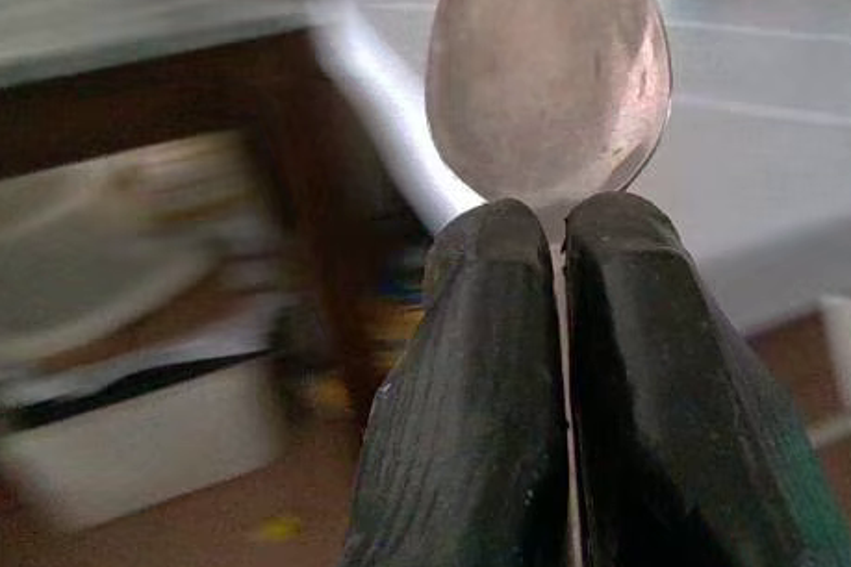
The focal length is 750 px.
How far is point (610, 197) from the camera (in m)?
0.104
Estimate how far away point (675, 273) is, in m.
0.074
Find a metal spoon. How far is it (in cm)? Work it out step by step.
Position in the image: (549, 43)
Edge pixels: (427, 106), (635, 174)
Size in the image = √((635 − 427)² + (174 − 106)²) = 219 px
Actual size ≈ 3.9 cm
Depth = focal length × actual size ÷ size in the image = 750 × 3.9 ÷ 219 = 13.4 cm
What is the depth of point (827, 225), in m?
0.250
